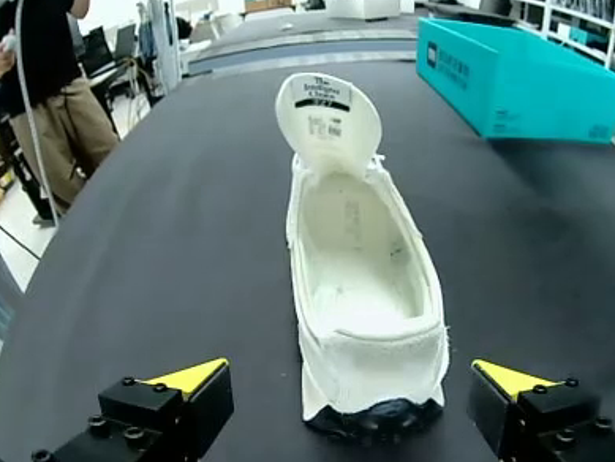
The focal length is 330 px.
- between point (218, 32) and point (503, 276) which is further from camera
= point (218, 32)
- between the shoe seen at (359, 268) and point (445, 116) which is further from camera
= point (445, 116)
- between point (247, 16) and point (527, 424) which is further from camera
= point (247, 16)
- between point (348, 234) and point (396, 399) which is further from camera
= point (348, 234)
